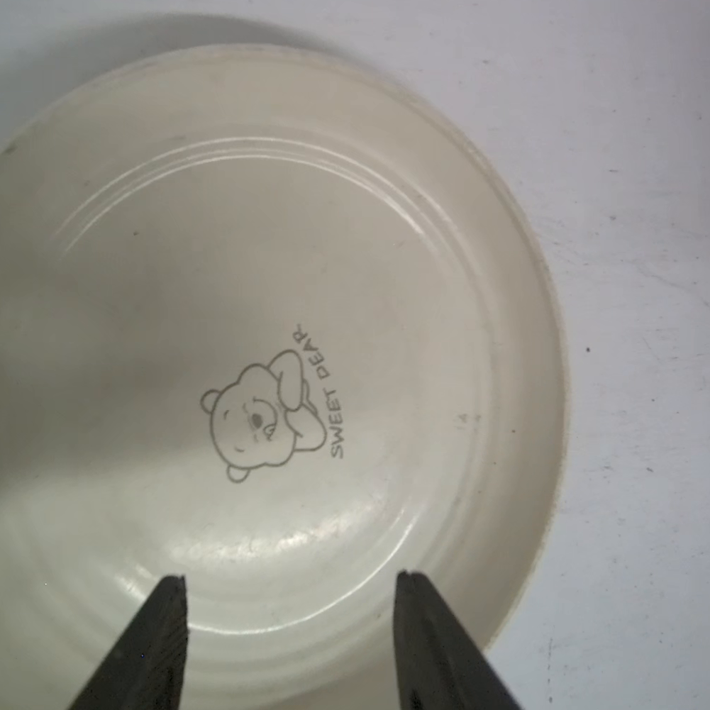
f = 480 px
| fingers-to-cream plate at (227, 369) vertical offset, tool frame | up by 7mm |
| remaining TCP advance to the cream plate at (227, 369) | 72mm |
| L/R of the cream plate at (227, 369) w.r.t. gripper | left |
